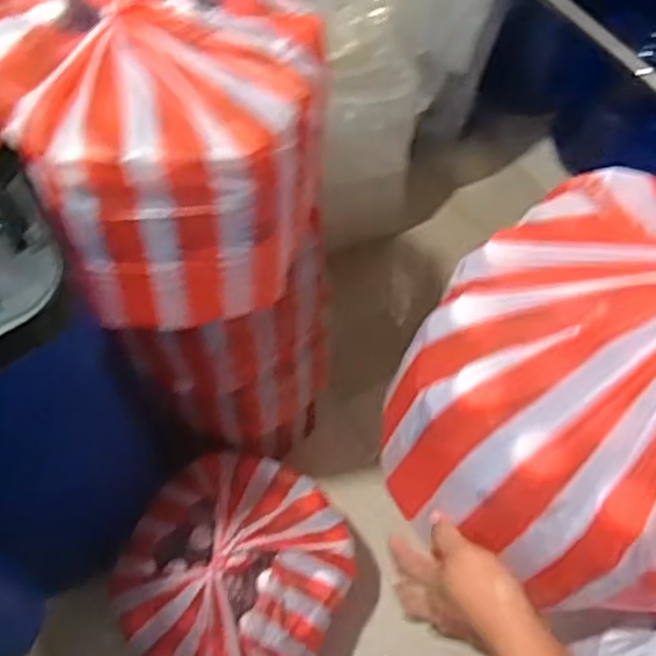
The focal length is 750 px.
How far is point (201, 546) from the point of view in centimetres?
103.8

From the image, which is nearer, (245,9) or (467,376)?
(467,376)

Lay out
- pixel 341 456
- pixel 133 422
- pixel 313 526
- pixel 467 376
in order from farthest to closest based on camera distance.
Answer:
pixel 341 456 → pixel 313 526 → pixel 133 422 → pixel 467 376

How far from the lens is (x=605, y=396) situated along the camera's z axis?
1.497ft

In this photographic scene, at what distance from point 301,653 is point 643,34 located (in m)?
1.114

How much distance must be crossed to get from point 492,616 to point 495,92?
50.70 inches

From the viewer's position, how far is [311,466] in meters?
1.483

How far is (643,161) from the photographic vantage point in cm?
124.7

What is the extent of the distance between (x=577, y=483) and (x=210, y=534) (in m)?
0.686

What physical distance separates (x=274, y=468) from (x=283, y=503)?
0.182 ft

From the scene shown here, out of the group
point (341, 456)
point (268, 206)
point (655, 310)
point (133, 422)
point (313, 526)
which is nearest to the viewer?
point (655, 310)

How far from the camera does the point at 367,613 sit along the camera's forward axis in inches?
47.84

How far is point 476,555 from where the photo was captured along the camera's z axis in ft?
1.674

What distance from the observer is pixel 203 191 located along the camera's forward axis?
58.1cm

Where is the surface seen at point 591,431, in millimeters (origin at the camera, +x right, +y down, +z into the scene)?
(157, 62, 462)

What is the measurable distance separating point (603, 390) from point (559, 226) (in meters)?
0.123

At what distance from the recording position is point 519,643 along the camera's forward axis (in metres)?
0.456

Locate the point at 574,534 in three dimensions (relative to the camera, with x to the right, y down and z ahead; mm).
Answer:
(153, 129, 485)

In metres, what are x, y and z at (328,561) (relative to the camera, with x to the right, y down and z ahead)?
(-0.001, 0.319, 1.042)

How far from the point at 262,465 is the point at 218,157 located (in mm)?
607

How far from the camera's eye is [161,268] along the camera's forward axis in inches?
25.56

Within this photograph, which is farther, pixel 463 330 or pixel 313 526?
pixel 313 526
